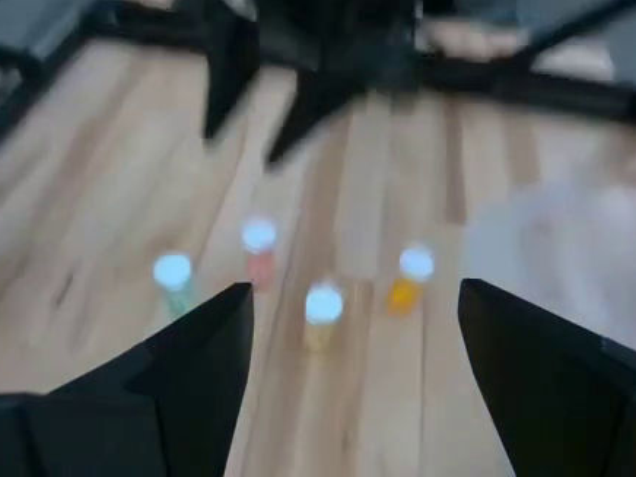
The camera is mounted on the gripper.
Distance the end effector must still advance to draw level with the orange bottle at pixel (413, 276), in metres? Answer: 0.227 metres
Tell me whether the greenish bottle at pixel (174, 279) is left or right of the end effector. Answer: Left
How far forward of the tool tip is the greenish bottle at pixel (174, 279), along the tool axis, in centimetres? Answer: 20.6 centimetres
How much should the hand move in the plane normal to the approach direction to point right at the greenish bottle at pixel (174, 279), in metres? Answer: 0.108 metres left, then 0.100 metres down
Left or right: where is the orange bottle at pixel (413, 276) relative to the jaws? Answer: Right
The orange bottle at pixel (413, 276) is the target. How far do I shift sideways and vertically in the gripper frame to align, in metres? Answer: 0.067 metres right, then 0.108 metres down
